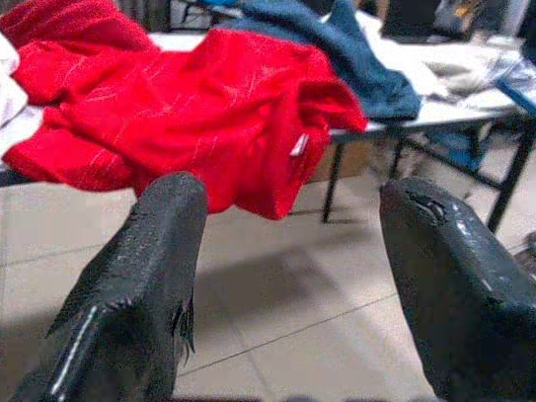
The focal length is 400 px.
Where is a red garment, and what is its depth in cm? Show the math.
Position in the image: (221, 111)
Endpoints: (13, 75), (328, 142)
Size in pixels = sqrt((328 - 13)^2 + (142 - 75)^2) = 322 px
Physical size: about 37.6 cm
Depth = focal length * physical size / size in pixels = 400 * 37.6 / 322 = 46.7 cm
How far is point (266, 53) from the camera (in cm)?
56.2
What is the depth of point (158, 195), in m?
0.085
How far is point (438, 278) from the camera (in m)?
0.071
